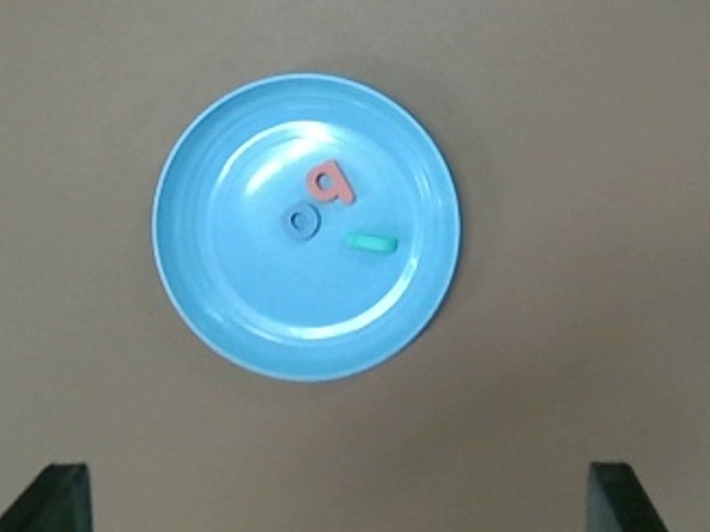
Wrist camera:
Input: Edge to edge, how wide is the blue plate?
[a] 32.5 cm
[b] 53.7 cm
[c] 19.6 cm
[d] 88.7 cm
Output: [c] 19.6 cm
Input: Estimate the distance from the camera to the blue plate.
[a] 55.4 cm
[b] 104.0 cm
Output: [a] 55.4 cm
